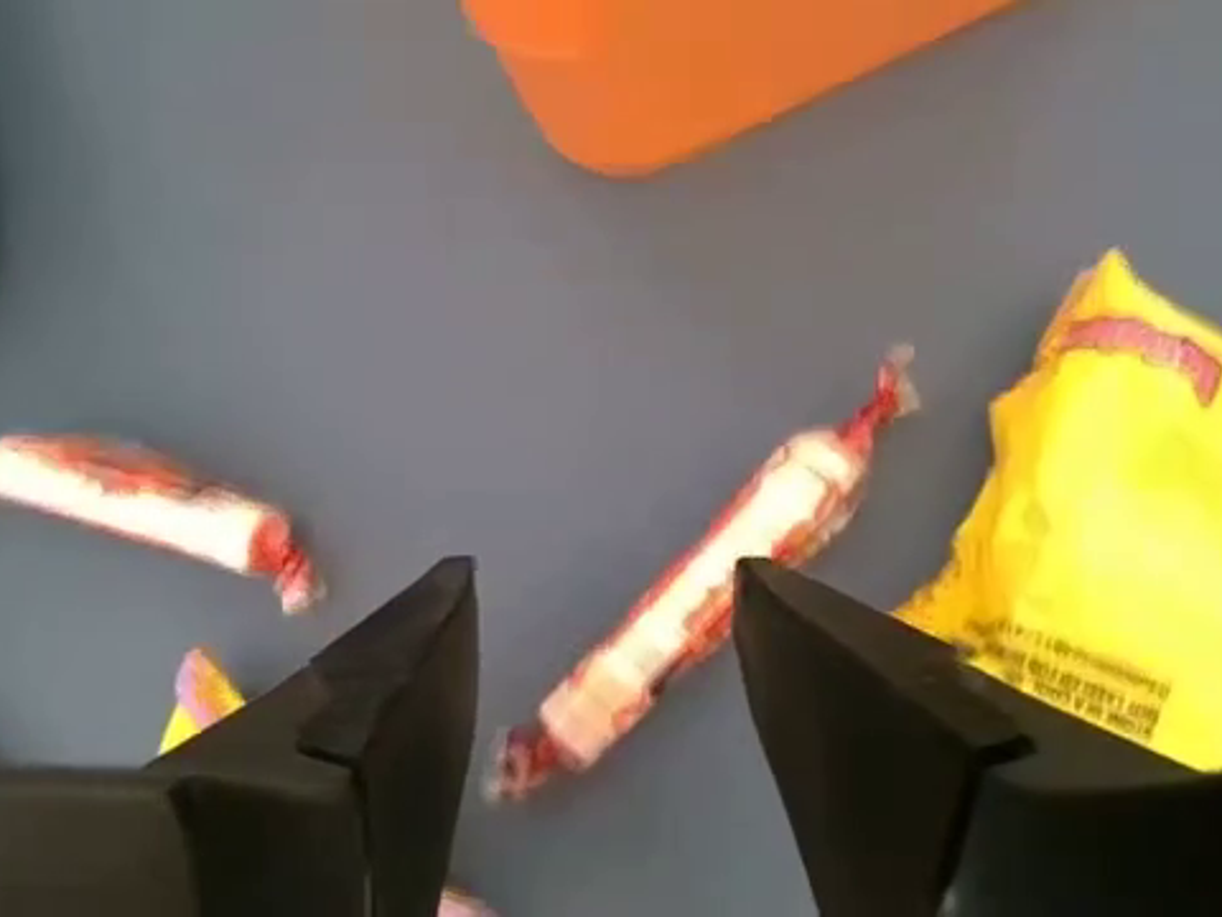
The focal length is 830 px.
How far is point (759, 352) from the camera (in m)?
0.141
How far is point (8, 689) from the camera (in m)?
0.159
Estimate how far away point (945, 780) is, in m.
0.062
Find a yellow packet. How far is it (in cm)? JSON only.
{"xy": [1164, 510], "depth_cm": 10.6}
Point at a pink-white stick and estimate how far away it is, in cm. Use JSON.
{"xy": [693, 607], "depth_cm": 12.5}
